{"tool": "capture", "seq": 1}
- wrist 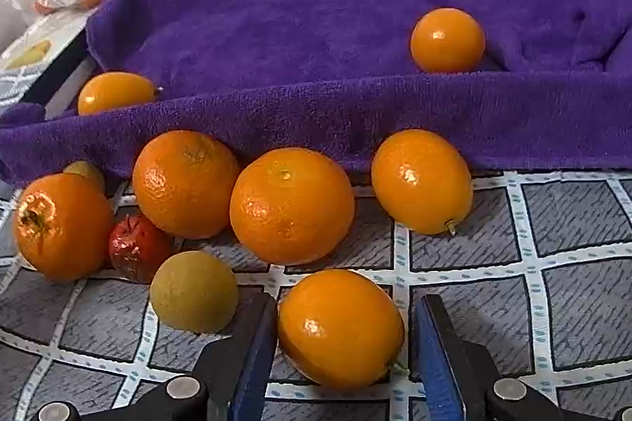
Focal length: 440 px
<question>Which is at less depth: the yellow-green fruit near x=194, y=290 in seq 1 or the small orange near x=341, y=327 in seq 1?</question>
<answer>The small orange.</answer>
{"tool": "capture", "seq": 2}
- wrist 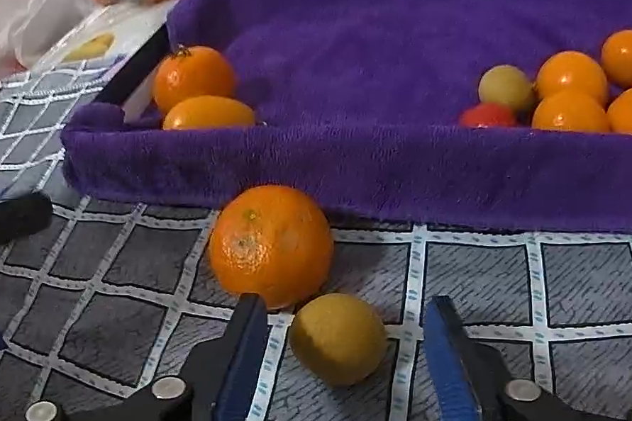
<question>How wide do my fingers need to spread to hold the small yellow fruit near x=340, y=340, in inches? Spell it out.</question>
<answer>One inch.</answer>
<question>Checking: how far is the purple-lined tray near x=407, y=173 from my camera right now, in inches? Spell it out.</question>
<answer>Six inches.</answer>
